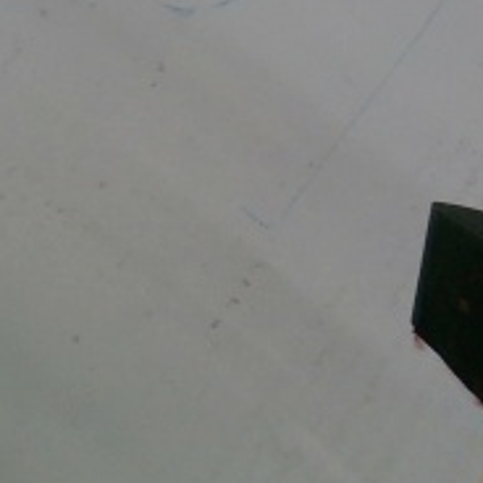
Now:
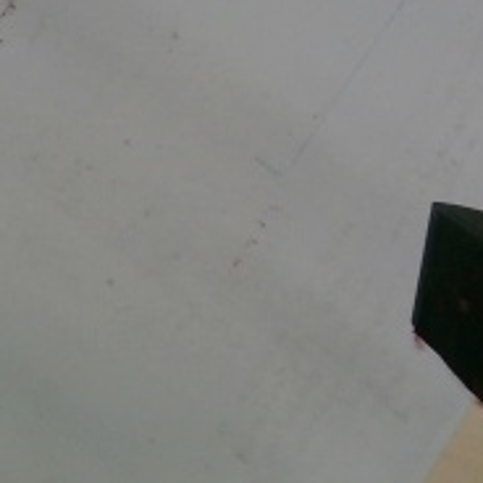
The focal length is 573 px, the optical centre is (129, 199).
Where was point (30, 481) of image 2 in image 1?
out of view
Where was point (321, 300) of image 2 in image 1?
[306, 369]
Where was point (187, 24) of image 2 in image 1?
[175, 55]
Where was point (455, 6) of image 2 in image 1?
[472, 46]
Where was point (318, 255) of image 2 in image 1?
[306, 319]
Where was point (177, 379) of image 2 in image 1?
[143, 449]
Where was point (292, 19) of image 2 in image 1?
[291, 54]
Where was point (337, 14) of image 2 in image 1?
[340, 50]
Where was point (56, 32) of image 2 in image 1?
[32, 59]
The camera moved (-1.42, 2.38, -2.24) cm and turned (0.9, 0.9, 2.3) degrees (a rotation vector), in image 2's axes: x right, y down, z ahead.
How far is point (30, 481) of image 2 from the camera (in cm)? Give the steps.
Match in image 1: out of view, so can't triangulate
Estimated depth: about 23.5 cm
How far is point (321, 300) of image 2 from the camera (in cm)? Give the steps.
Match in image 1: (306, 369)
Lens distortion: small
With the camera's turn undone = (306, 369) rotated by (-0.9, -0.9, -2.3) degrees = (304, 371)
Shift in y = 371 - 300 = 71 px
Pixels from centre = 371 - 199 = 172 px
Depth = (focal length * move down - pixels from centre * move ahead) / shift = (573 * 2.38 - 172 * (-2.24)) / 71 = (1363.74 - (-385.28)) / 71 = 1749.02 / 71 = 24.6 cm
